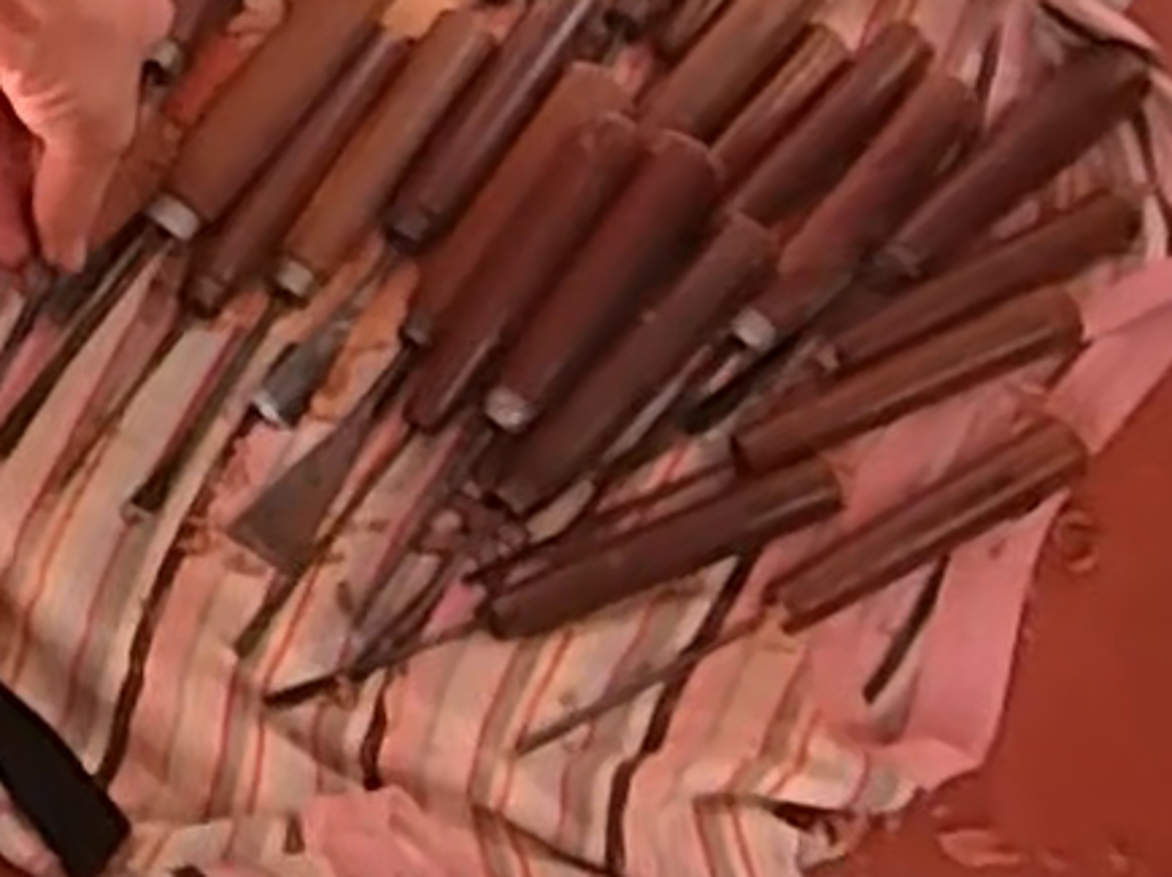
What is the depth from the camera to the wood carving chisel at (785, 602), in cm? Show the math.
Edges: (518, 752), (1081, 438)
Actual size parallel to the image plane ≈ 17.9 cm
Apparent size = √((1081 − 518)² + (752 − 438)²) = 645 px
Focal length ≈ 1900 px
Distance from the camera = focal length × actual size ÷ apparent size = 1900 × 17.9 ÷ 645 = 52.7 cm
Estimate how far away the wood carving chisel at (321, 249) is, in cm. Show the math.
Edges: (488, 22), (129, 502)
Actual size parallel to the image plane ≈ 17.7 cm
Apparent size = √((488 − 129)² + (502 − 22)²) = 599 px
Distance from the camera = focal length × actual size ÷ apparent size = 1900 × 17.7 ÷ 599 = 56.1 cm
